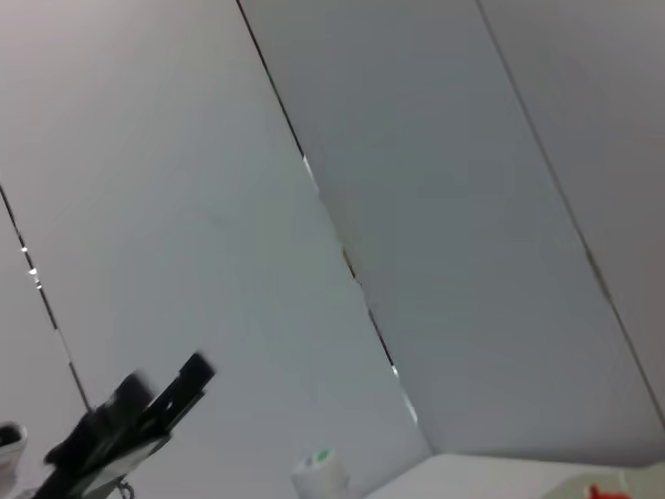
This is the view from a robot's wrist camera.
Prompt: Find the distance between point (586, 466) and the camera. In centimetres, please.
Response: Point (586, 466) has a depth from the camera of 72.0 centimetres.

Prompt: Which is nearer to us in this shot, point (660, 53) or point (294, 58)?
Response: For point (660, 53) versus point (294, 58), closer to the camera is point (660, 53).

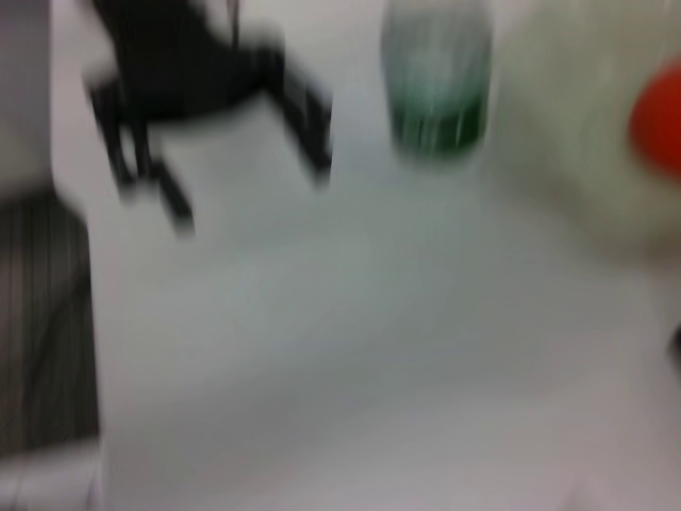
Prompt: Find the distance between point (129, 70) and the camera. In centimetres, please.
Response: Point (129, 70) has a depth from the camera of 33.8 centimetres.

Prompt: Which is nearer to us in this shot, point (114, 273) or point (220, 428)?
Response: For point (114, 273) versus point (220, 428), closer to the camera is point (220, 428).

